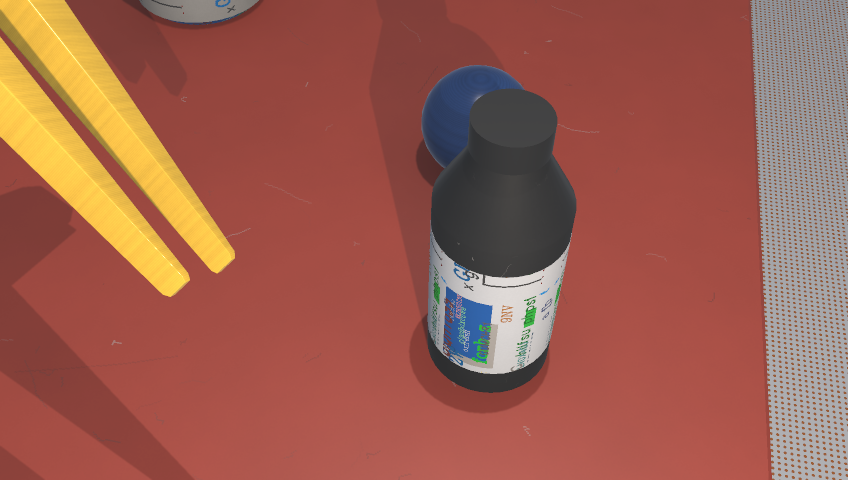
Of the two, the bottle near [499, 245] and the spot at [594, 30], which is closest to the camera?

The bottle near [499, 245].

How far away from the viewer does the spot at [670, 469] sit?

38.2 centimeters.

So how far is the bottle near [499, 245] from the spot at [490, 281]?

1.9 centimeters.

Next: the spot at [537, 133] or the spot at [161, 12], which is closer to the camera?

The spot at [537, 133].

